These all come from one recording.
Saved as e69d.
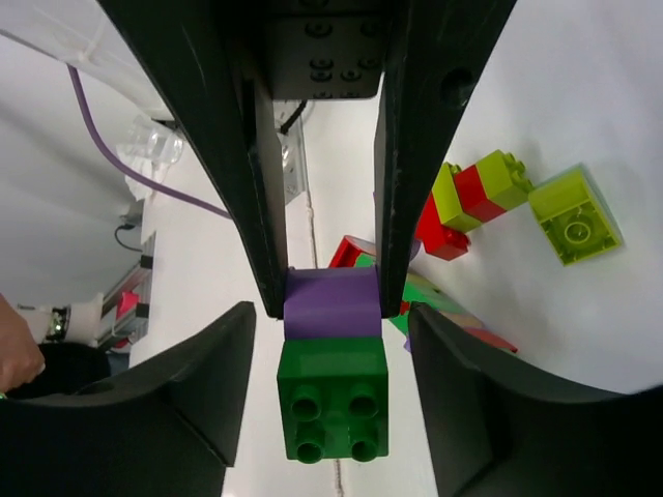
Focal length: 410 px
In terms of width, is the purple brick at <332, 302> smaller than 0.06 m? Yes.
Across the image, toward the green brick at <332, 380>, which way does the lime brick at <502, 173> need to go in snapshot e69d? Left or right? Left.
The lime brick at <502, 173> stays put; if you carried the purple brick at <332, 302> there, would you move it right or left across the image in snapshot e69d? Right.
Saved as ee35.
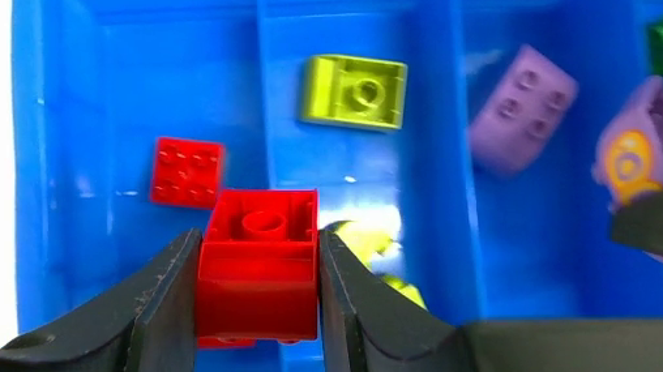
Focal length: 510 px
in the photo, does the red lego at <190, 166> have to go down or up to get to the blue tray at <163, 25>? Up.
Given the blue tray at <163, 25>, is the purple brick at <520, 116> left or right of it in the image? Right.
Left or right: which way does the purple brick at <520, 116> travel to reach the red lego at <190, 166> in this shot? Left.
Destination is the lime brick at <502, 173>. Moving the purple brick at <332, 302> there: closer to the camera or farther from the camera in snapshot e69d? Farther.
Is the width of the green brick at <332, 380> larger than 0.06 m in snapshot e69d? No.
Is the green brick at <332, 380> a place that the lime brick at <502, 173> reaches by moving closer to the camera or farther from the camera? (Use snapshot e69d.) Closer.
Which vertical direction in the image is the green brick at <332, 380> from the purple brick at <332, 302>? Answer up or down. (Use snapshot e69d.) Down.
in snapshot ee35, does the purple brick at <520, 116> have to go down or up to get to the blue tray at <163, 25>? Up.
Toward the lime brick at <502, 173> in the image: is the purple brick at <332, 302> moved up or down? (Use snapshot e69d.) Up.
